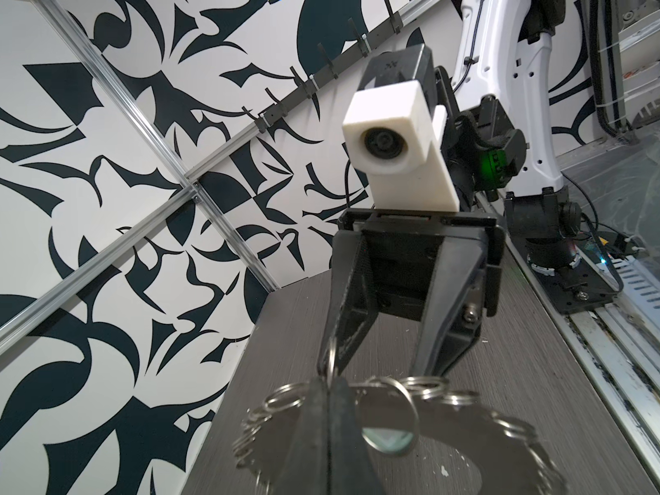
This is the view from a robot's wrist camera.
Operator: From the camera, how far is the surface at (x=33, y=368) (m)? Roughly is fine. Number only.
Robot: 0.46
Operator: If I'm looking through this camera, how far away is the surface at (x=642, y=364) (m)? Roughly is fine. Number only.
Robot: 0.33
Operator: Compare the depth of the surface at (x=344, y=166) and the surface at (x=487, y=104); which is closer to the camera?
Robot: surface at (x=487, y=104)
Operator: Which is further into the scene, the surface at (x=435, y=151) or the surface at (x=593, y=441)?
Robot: surface at (x=593, y=441)
